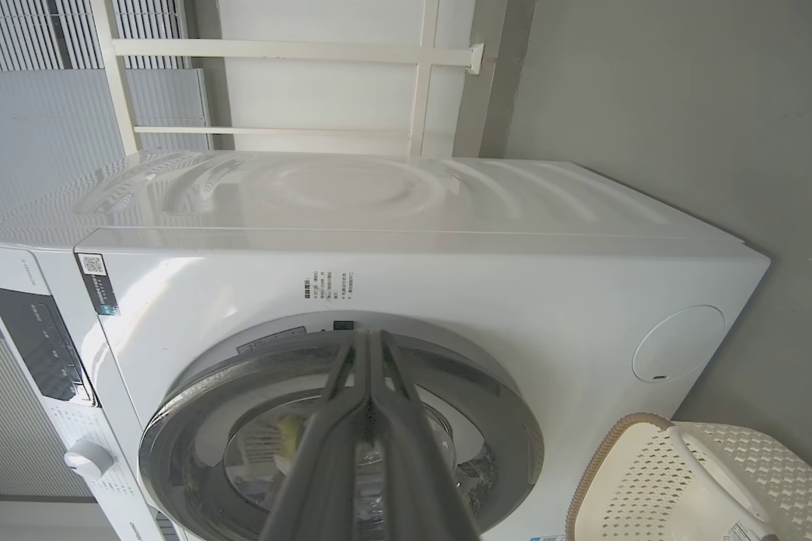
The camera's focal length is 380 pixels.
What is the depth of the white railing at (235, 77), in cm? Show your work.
Physical span ≈ 75.4 cm
Edge pixels: (107, 77), (429, 77)
Span in the image = 429 - 107 = 322 px
Distance from the camera = focal length × physical span / span in the image = 380 × 75.4 / 322 = 89.0 cm
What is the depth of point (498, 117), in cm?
88.3
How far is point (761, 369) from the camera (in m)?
0.369
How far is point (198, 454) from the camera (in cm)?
41.8
